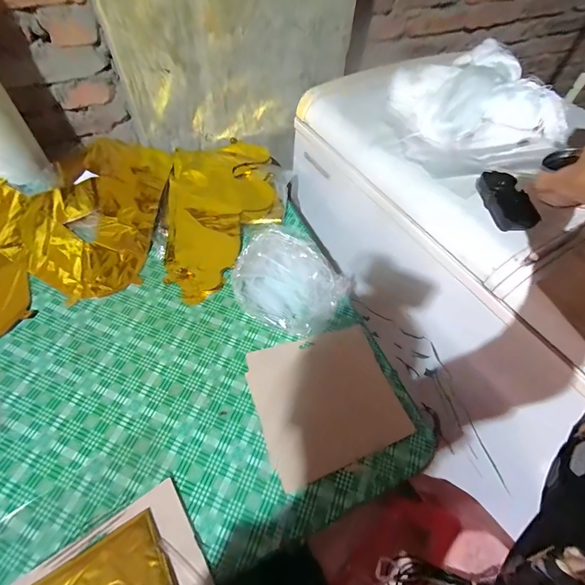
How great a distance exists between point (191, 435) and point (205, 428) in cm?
2.0

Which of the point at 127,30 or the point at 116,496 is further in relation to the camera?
the point at 127,30

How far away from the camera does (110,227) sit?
1.996 ft

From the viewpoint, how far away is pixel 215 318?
0.533 m

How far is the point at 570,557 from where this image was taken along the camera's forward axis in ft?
0.580

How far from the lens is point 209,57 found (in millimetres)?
647

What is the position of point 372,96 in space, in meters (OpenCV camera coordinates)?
(0.155, -0.381, 0.632)

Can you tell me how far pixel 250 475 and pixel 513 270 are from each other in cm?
43.8

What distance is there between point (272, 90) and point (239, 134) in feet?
0.411

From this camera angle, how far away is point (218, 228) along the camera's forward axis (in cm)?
62.3

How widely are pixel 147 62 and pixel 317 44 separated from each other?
35.1 centimetres

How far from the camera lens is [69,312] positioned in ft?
1.725

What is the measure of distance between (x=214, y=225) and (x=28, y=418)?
406 mm

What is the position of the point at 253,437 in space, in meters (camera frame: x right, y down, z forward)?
(-0.052, 0.195, 0.436)

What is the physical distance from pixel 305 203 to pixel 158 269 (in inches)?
15.57

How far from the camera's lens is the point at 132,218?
2.044ft

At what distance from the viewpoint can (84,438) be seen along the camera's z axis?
0.426m

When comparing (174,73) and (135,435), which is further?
(174,73)

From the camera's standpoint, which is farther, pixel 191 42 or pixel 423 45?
pixel 423 45

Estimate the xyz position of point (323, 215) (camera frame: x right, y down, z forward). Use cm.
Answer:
(7.4, -18.3, 77.1)

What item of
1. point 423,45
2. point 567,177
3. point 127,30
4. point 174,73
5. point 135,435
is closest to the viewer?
point 567,177

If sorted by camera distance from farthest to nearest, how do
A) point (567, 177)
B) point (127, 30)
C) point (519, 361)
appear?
point (519, 361), point (127, 30), point (567, 177)

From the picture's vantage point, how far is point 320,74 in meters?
0.753
